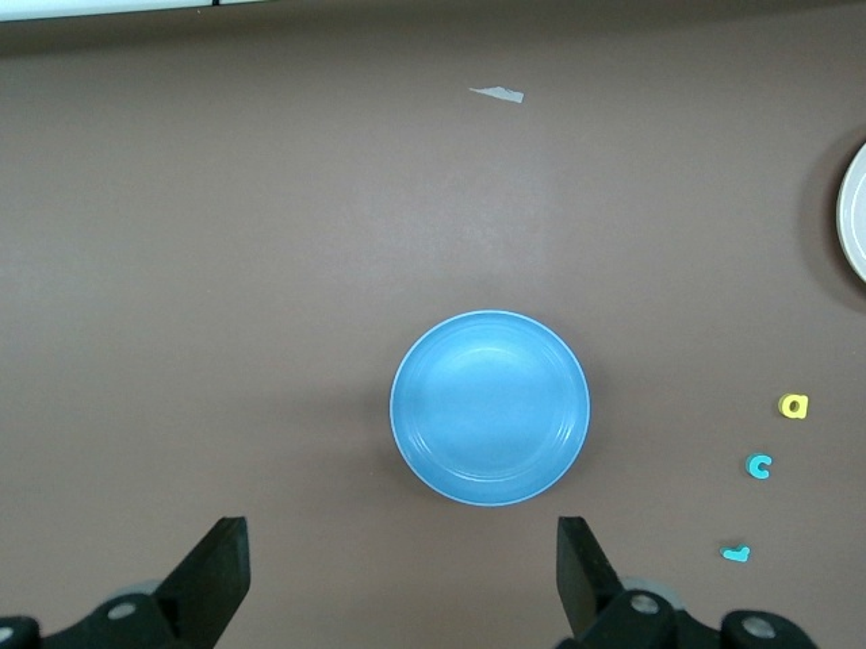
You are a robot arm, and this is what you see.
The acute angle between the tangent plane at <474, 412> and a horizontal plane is 1 degree.
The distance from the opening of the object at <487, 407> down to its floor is 0.6 inches.
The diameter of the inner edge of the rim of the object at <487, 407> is 7.3 inches.
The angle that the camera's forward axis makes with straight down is 4 degrees.
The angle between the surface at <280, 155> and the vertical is 90 degrees.
